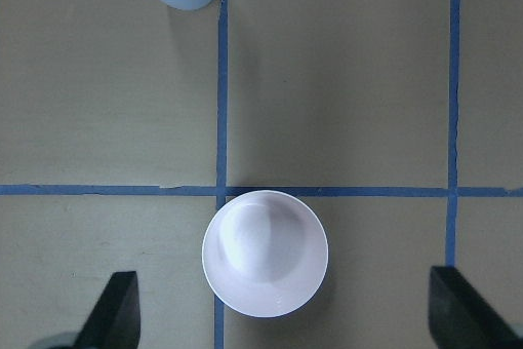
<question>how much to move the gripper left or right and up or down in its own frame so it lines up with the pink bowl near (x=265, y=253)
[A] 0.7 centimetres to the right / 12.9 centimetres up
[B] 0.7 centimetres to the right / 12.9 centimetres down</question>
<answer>B</answer>
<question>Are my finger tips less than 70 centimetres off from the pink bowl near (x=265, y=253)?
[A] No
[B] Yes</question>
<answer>B</answer>
